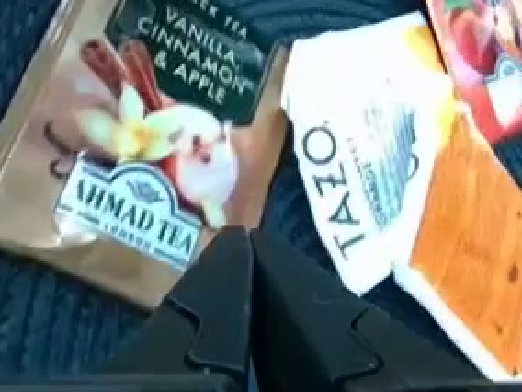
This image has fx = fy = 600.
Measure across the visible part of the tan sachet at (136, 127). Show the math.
Actual size ≈ 6.3 cm
Endpoints: (26, 73), (265, 190)
Size in the image = √((265 - 26)² + (190 - 73)²) = 266 px
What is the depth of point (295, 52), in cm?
16.0
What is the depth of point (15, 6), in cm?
12.5
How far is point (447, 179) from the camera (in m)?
0.17
